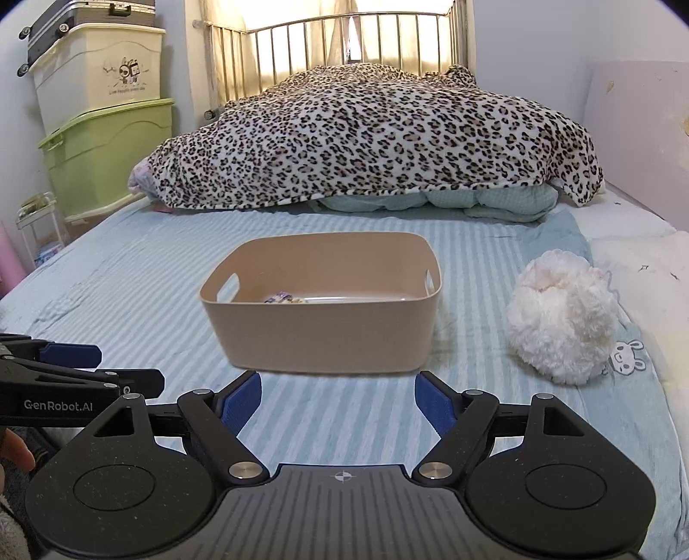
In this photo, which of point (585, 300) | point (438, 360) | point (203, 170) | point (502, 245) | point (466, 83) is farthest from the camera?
point (466, 83)

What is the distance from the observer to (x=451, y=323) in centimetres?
46.1

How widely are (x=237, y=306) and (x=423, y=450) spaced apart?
0.252 meters

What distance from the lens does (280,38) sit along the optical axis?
5.184ft

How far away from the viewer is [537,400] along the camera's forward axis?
8.2 cm

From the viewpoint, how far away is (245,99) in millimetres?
1435

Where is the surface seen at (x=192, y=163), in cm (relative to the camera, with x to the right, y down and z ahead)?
(-49.8, -45.9, 90.4)

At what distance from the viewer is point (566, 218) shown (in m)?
0.663

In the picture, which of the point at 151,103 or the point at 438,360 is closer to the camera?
the point at 438,360

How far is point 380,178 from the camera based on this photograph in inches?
30.93

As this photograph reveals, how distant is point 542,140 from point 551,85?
781 millimetres

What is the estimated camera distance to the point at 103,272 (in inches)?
26.51

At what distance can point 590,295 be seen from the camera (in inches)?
11.24

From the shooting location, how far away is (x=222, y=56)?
142.8 centimetres

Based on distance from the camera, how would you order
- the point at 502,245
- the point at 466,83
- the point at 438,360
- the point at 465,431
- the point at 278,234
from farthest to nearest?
the point at 466,83, the point at 278,234, the point at 502,245, the point at 438,360, the point at 465,431

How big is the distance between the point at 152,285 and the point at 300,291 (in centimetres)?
33.9

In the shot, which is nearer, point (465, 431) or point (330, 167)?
point (465, 431)

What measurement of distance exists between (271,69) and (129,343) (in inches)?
82.24

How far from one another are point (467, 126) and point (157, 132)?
1454 mm

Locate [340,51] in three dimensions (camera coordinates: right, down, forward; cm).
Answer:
(-2.1, -160.4, 160.2)

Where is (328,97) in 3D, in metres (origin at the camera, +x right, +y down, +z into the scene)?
(-0.042, -0.585, 0.785)

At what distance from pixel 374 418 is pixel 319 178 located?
2.210 feet

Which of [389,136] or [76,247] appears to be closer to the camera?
[389,136]
